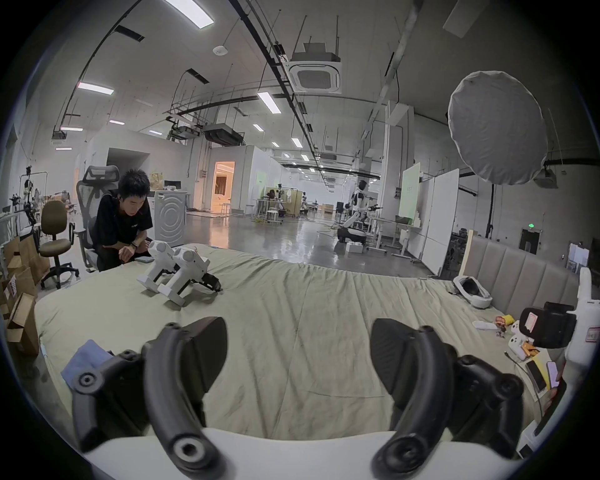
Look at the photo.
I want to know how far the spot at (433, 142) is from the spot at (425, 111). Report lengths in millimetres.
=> Around 1236 millimetres.
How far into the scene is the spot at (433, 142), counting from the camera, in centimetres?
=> Around 469.0 centimetres.
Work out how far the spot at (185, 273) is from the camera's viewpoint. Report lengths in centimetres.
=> Around 49.9 centimetres.
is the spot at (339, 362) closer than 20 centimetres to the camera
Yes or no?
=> No.
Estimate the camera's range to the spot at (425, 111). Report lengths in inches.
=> Around 159.3 inches.
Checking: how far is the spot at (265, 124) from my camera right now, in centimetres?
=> Around 617.1 centimetres.
